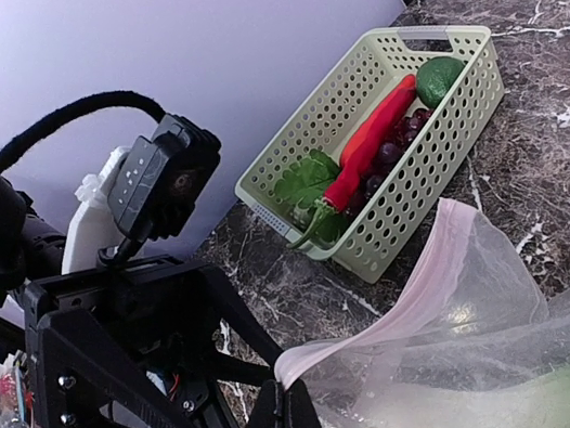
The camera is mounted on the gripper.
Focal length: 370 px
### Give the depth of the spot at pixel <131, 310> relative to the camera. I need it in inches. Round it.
The depth is 6 in.

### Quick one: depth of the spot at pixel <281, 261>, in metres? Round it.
Around 0.46 m.

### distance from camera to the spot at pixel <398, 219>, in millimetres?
Close to 327 mm.

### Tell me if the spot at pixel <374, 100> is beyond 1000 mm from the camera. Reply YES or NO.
NO

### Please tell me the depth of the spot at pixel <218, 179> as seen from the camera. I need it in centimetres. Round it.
I'd say 63 cm.

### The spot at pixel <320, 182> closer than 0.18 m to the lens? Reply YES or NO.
NO

